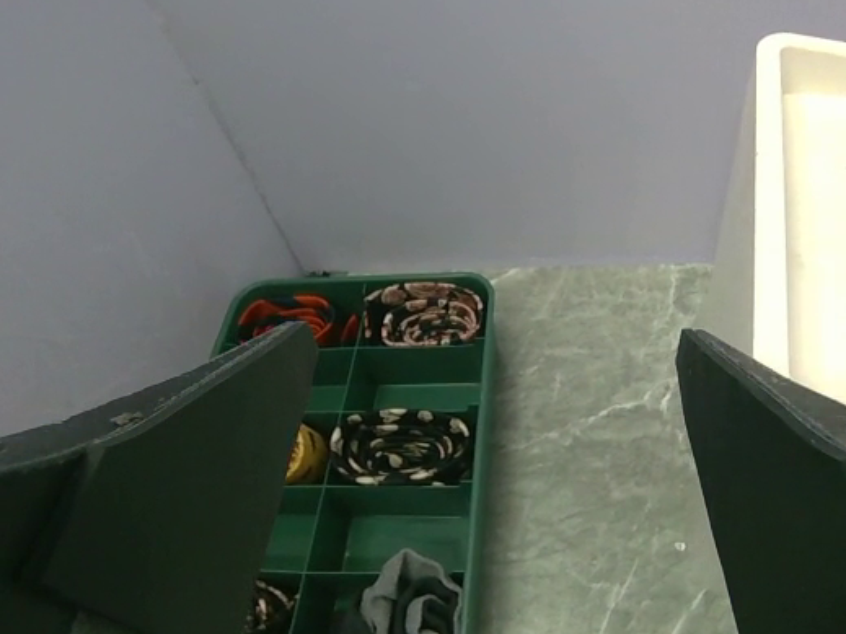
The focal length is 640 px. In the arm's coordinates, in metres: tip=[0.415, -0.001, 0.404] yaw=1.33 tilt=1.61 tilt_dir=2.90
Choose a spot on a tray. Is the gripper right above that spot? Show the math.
Tray: at (338, 530)
Going straight down, the gripper lands at: (540, 548)
Gap right in the picture: about -0.171 m
Gap up in the picture: about 0.084 m
Picture right, in the arm's axes = (cos(yaw), sin(yaw)) = (cos(1.33), sin(1.33)) = (0.238, 0.971)
Picture up, in the arm's axes = (-sin(yaw), cos(yaw)) = (-0.971, 0.238)
Move = gap right * picture right + gap up * picture up = -0.171 * (0.238, 0.971) + 0.084 * (-0.971, 0.238) = (-0.122, -0.146) m
New position = tip + move = (0.415, -0.001) + (-0.122, -0.146) = (0.293, -0.147) m
Distance to move = sqrt((-0.122)^2 + (-0.146)^2) = 0.190 m
Lined up (within 0.02 m)? 0.190 >= 0.02, so no
